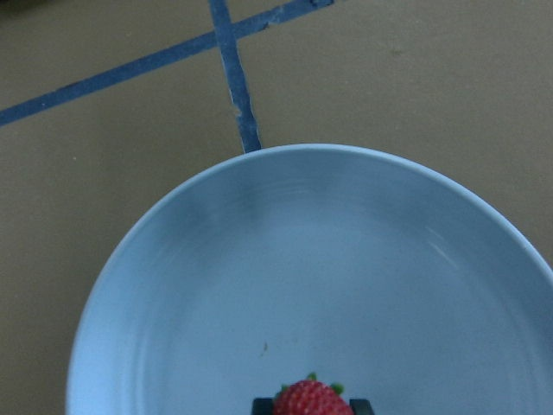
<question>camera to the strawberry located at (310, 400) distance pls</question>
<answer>13.9 cm</answer>
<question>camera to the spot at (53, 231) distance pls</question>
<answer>21.4 cm</answer>
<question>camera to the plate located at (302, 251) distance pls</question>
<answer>17.8 cm</answer>
